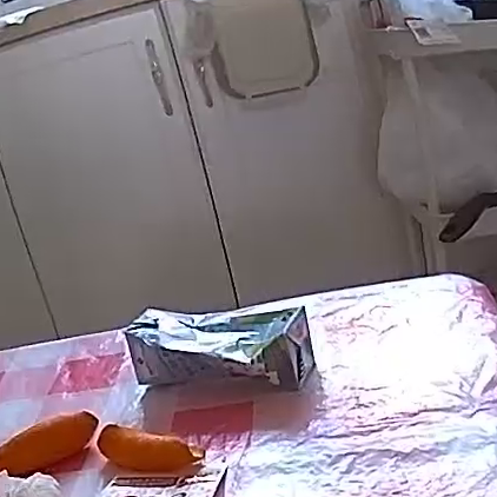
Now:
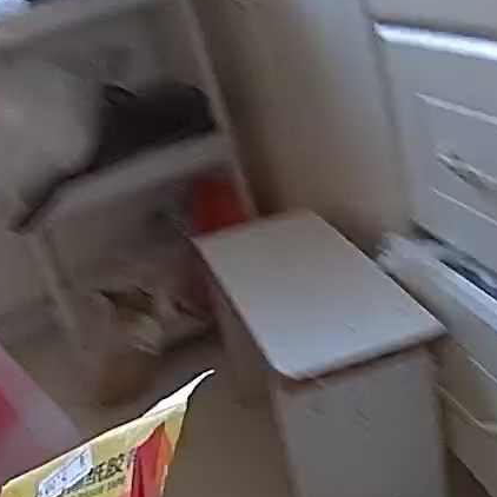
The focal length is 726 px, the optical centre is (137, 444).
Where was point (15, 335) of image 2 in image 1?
hidden
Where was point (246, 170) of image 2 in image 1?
out of view
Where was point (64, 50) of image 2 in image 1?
[489, 68]
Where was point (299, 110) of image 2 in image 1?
out of view
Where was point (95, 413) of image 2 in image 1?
hidden
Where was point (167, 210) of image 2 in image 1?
out of view
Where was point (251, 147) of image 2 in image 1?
out of view
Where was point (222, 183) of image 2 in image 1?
out of view
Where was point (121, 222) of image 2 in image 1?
out of view
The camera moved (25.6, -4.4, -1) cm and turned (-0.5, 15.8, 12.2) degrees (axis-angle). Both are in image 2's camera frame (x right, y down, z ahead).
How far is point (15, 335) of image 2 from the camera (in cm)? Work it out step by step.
Same point in image 1: hidden, so can't triangulate
Estimated depth ≈ 140.3 cm
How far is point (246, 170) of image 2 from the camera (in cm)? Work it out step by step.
Same point in image 1: out of view, so can't triangulate
Estimated depth ≈ 112.8 cm
